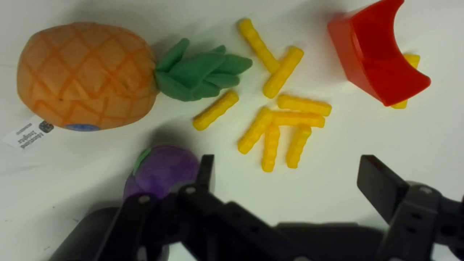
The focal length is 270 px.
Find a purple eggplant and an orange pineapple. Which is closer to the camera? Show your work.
Purple eggplant: pixel (164, 168), depth: about 23.1 cm
Orange pineapple: pixel (87, 76), depth: about 17.7 cm
Depths: 17.7 < 23.1
Closer to the camera: orange pineapple
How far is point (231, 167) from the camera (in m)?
0.294
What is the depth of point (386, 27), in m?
0.203
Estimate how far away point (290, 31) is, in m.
0.246
